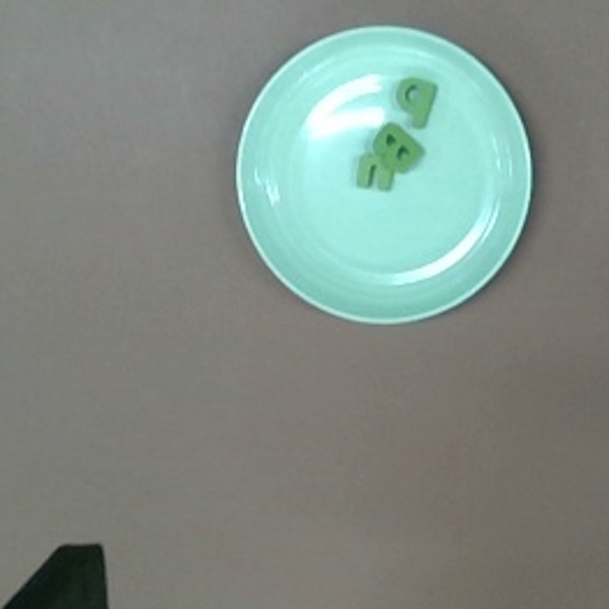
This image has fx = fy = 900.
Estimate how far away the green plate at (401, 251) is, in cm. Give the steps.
Actual span: about 20.0 cm
Edge pixels: (384, 28), (384, 323)
Apparent span = 323 - 28 = 295 px
Distance = focal length * actual span / apparent span = 900 * 20.0 / 295 = 61.0 cm
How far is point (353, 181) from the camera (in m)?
0.63
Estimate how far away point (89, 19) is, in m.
0.63
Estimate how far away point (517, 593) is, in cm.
66.9
